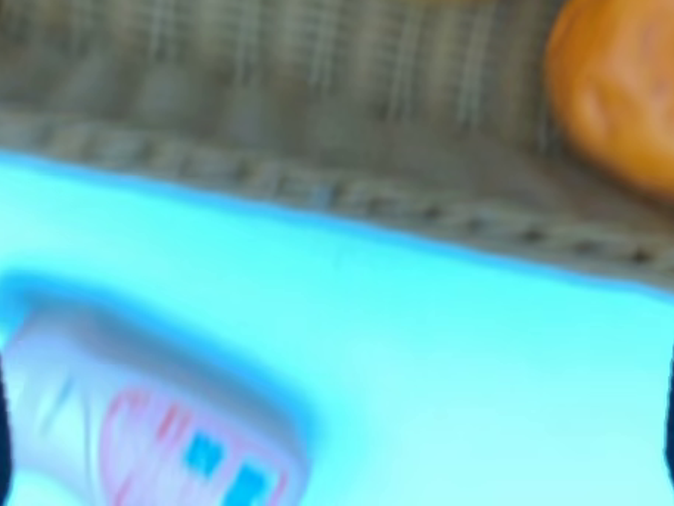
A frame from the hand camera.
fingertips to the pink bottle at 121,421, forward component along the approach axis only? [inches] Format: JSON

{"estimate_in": 4.5}

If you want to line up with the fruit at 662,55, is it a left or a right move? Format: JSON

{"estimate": "right"}

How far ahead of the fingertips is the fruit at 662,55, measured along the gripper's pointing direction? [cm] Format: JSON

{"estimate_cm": 13.3}

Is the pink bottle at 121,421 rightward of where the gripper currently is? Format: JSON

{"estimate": false}

